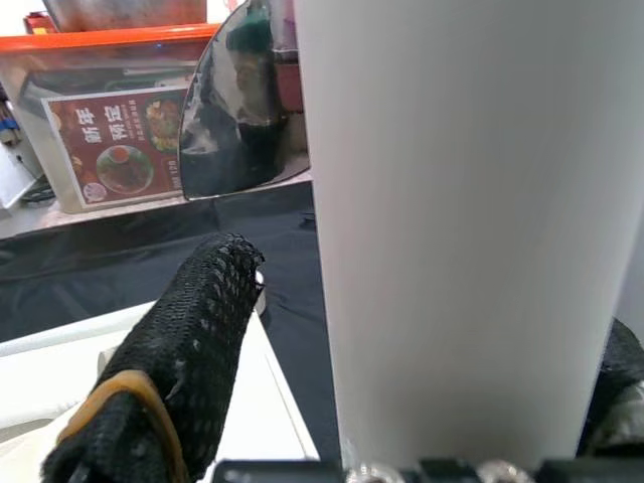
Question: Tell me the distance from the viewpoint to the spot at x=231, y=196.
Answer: Somewhere near 69.1 centimeters.

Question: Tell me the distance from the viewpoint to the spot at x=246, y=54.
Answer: Somewhere near 70.2 centimeters.

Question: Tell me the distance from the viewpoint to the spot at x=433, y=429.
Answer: Somewhere near 6.5 centimeters.

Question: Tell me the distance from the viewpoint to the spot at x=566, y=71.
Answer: Somewhere near 4.3 centimeters.

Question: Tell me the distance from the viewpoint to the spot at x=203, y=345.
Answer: Somewhere near 6.6 centimeters.

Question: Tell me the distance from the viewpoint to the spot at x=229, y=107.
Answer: Somewhere near 70.2 centimeters.

